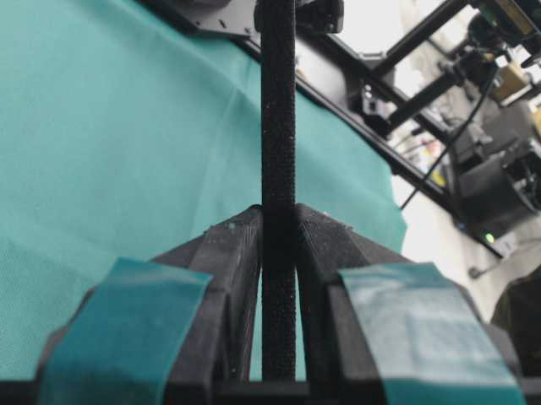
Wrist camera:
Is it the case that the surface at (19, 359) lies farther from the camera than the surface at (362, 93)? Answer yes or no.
no
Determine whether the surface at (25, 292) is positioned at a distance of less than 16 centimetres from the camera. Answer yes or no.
no
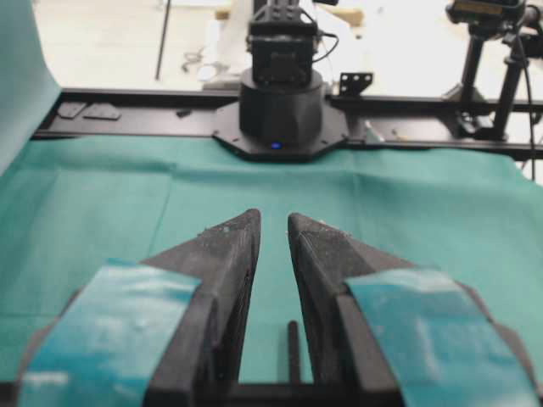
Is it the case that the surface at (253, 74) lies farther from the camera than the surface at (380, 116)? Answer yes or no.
no
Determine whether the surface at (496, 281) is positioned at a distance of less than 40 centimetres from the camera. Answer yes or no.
no
